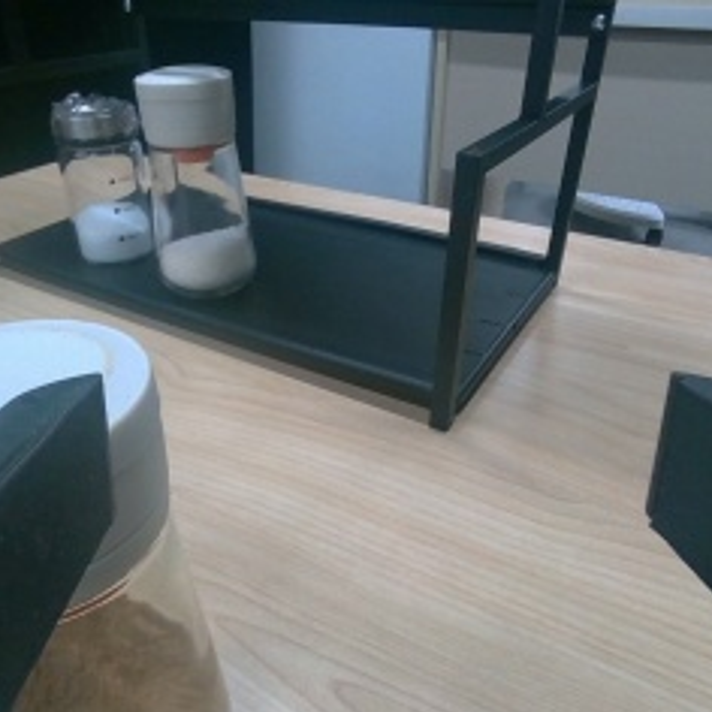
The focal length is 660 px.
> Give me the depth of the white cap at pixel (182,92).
That's 0.401 meters.
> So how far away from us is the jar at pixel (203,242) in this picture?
It's about 0.458 meters away.
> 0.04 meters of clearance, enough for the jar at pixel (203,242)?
no
